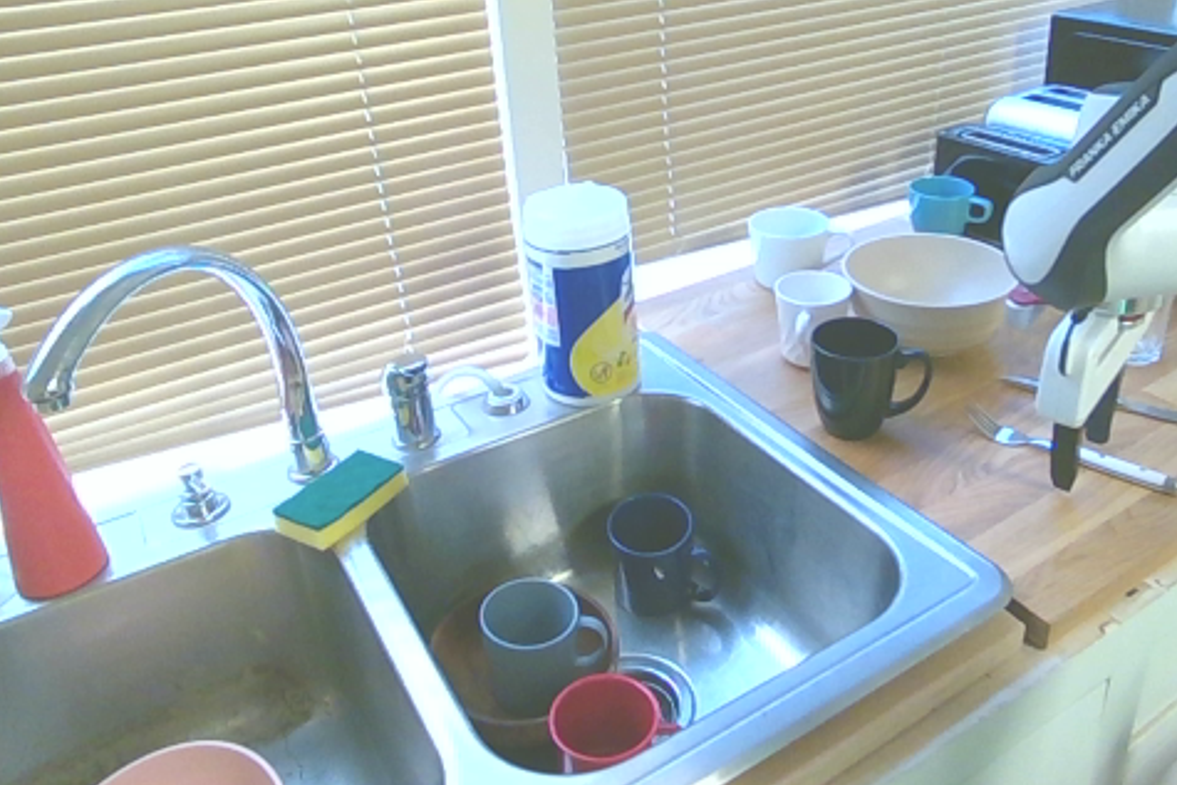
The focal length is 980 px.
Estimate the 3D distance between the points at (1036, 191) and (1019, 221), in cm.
2.4
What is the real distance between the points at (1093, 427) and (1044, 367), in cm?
18.9
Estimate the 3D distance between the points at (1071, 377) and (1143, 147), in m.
0.25
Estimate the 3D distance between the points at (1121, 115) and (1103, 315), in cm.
25.1
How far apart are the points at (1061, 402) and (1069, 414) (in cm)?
1.1
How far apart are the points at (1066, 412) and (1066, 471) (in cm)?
10.3
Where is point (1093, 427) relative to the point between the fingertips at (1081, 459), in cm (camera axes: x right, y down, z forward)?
2.2, -2.5, 2.3
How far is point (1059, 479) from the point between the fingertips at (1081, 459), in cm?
5.0
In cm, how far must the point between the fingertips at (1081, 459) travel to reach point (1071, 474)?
5.5
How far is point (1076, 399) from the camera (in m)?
0.75
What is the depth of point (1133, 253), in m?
0.64
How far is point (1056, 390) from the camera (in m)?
0.76
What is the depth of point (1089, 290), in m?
0.65
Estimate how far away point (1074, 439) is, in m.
0.81
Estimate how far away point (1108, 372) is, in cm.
80.4
